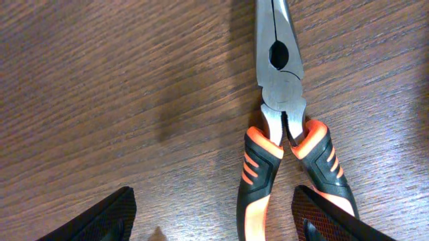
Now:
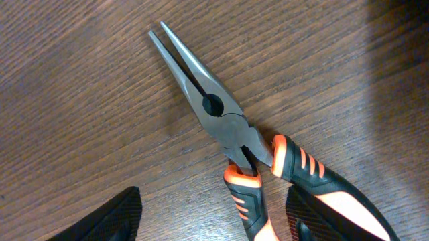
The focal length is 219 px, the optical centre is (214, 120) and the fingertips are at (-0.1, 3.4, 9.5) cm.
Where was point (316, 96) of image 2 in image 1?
[364, 70]
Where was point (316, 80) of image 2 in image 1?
[367, 53]
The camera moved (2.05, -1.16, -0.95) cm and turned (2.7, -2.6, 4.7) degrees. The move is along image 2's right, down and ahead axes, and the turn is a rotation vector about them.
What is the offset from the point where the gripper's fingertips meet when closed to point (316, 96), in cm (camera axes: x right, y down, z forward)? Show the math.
Match in image 1: (364, 70)
Lens distortion: small
With the camera's turn undone = (364, 70) rotated by (-2.7, 2.6, -4.7) degrees = (373, 67)
Parallax in x = 373 - 316 = 57 px
Pixels from centre = 373 - 214 = 159 px
Depth = (focal length * move right - pixels from centre * move ahead) / parallax = (219 * 2.05 - 159 * (-0.95)) / 57 = (448.95 - (-151.05)) / 57 = 600 / 57 = 10.5 cm
Right of the camera = (x - centre x) * depth / focal length = (316 - 214) * 10.5 / 219 = 4.9 cm
Down from the camera = (y - centre y) * depth / focal length = (96 - 120) * 10.5 / 219 = -1.2 cm
From the fingertips = (right, down, depth) - fingertips = (4.9, -1.2, 10.5) - (-0.1, 3.4, 9.5) = (5.0, -4.6, 1.0) cm
Between the fingers? no
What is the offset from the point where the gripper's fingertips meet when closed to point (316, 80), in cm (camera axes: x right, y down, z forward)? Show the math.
Match in image 1: (367, 53)
Lens distortion: small
With the camera's turn undone = (367, 53) rotated by (-2.7, 2.6, -4.7) degrees = (374, 49)
Parallax in x = 374 - 316 = 58 px
Pixels from centre = 374 - 214 = 160 px
Depth = (focal length * move right - pixels from centre * move ahead) / parallax = (219 * 2.05 - 160 * (-0.95)) / 58 = (448.95 - (-152)) / 58 = 600.95 / 58 = 10.4 cm
Right of the camera = (x - centre x) * depth / focal length = (316 - 214) * 10.4 / 219 = 4.8 cm
Down from the camera = (y - centre y) * depth / focal length = (80 - 120) * 10.4 / 219 = -1.9 cm
From the fingertips = (right, down, depth) - fingertips = (4.8, -1.9, 10.4) - (-0.1, 3.4, 9.5) = (4.9, -5.3, 0.9) cm
Between the fingers? no
